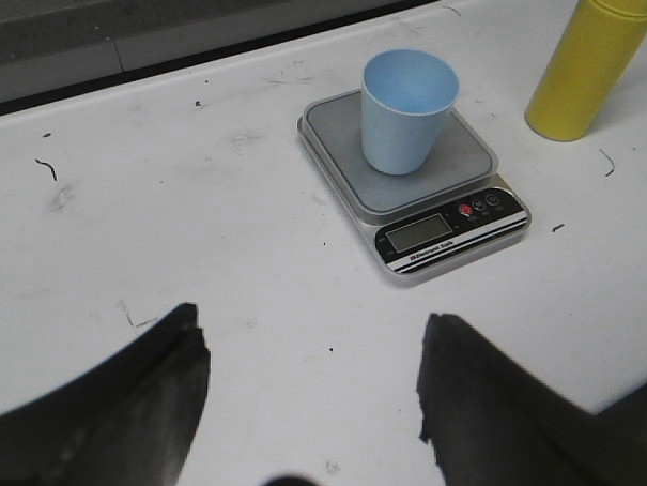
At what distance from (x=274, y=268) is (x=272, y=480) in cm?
16.1

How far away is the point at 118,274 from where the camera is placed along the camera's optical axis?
428 millimetres

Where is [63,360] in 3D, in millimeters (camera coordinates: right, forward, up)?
(-189, 388, -85)

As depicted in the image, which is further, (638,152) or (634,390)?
(638,152)

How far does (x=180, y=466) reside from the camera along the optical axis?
10.5 cm

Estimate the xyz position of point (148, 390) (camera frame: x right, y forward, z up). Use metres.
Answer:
(-0.028, 0.086, -0.024)

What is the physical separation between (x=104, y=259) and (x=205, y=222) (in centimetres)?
8.7

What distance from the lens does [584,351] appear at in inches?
16.20

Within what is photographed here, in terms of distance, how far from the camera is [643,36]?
44.6cm

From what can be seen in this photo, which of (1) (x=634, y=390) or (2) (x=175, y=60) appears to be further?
(2) (x=175, y=60)

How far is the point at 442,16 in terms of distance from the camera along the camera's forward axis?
2.159ft

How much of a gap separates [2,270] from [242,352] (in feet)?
0.68

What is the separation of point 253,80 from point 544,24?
380 mm

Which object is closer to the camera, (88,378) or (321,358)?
(88,378)

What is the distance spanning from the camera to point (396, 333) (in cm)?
41.2

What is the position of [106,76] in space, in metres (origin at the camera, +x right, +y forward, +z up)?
(-0.237, 0.572, 0.182)

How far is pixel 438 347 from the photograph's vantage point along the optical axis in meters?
0.11

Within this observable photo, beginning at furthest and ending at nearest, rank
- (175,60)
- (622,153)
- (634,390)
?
(175,60)
(622,153)
(634,390)

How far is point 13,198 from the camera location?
0.47 m

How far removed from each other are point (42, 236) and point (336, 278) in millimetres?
250

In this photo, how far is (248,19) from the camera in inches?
22.50

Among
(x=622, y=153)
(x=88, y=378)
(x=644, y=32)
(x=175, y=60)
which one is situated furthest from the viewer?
(x=175, y=60)

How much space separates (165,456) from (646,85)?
0.68 metres
